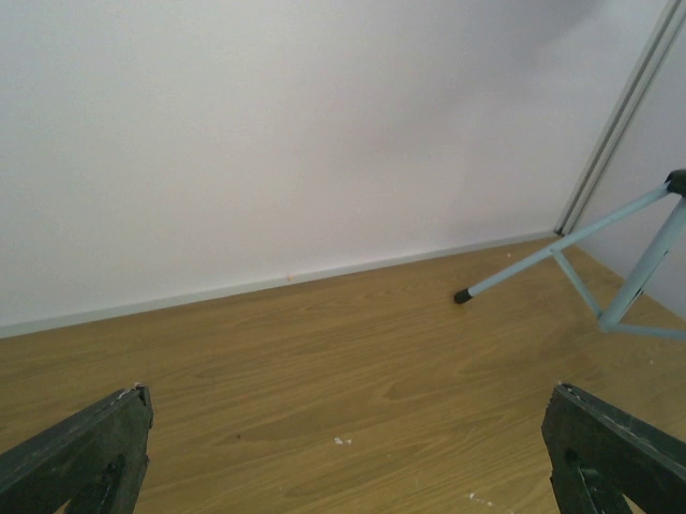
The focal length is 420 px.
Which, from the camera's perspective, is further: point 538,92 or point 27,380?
point 538,92

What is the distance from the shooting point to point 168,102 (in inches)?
17.75

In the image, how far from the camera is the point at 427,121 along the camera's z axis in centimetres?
61.6

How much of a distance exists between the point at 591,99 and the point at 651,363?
1.508 feet

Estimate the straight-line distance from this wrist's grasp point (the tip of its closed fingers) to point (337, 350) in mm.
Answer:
453

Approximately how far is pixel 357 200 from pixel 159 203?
282mm

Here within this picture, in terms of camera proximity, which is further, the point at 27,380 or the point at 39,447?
the point at 27,380

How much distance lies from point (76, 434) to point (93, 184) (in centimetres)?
47.3

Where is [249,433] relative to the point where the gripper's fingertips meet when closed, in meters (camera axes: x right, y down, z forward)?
(-0.096, 0.143, 0.337)

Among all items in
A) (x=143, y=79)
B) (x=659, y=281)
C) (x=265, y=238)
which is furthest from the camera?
(x=659, y=281)

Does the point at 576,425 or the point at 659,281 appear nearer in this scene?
the point at 576,425

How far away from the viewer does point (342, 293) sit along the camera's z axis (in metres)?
0.632

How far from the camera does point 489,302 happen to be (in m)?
0.664

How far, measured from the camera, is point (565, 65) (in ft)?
2.195

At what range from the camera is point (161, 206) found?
0.515 metres

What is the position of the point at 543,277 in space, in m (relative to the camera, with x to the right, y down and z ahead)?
(0.359, 0.029, 0.743)

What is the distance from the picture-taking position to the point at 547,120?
724mm

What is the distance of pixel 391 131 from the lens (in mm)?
599

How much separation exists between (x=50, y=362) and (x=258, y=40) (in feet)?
1.395

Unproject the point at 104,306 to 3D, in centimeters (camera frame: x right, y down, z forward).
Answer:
(-31.8, 6.1, 56.1)

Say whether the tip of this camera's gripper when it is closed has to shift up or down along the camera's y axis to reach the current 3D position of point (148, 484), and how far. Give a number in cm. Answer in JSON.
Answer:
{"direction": "down", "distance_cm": 16.9}

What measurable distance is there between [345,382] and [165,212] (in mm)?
305

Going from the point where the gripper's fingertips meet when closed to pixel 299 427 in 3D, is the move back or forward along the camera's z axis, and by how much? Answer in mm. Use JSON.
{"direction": "forward", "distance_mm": 350}

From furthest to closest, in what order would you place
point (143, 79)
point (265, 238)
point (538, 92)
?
point (538, 92)
point (265, 238)
point (143, 79)

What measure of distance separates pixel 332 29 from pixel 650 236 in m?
0.693

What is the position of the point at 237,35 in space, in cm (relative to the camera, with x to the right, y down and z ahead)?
(-11.0, -23.9, 44.1)

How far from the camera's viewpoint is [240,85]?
1.552 feet
